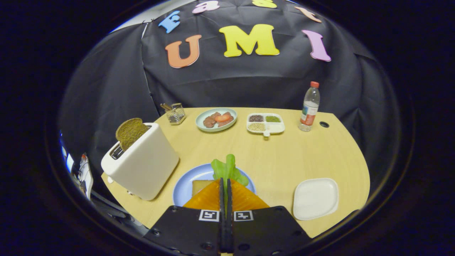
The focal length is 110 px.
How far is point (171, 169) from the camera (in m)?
0.301
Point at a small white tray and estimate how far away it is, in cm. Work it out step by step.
Position in the image: (275, 127)
Edge pixels: (246, 124), (284, 125)
Size in pixels = sqrt((284 - 246)**2 + (125 - 124)**2) = 38 px
True size ~ 16.4 cm
Depth = focal length * true size / size in pixels = 110 * 16.4 / 38 = 47.5 cm
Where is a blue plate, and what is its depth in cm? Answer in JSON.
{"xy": [201, 172], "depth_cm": 29.4}
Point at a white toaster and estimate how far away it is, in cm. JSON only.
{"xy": [139, 167], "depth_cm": 18.7}
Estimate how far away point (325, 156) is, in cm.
28.2
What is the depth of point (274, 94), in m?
0.671
